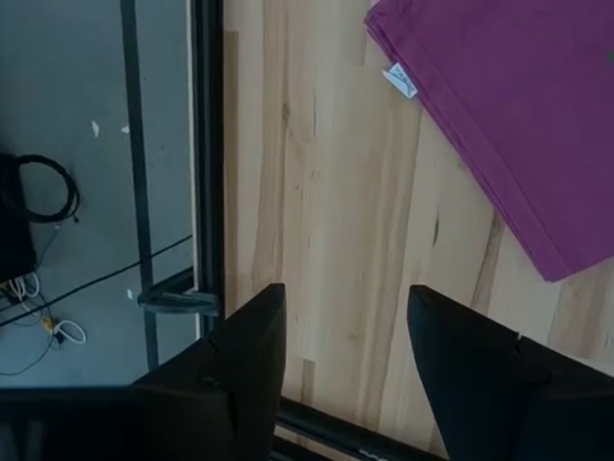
How far off is the surface at <285, 266> from whoever took this picture?
=> 390 millimeters
How far off is the surface at <574, 154> from whoever took this picture?
=> 260 millimeters
How far off is the surface at <0, 59> from whoever took this picture?
=> 1804 millimeters
How far off is the surface at <557, 92> from whoever took this picture?
=> 257 millimeters
How far off is the surface at <489, 251> from whoever took this picture?
=> 305 millimeters
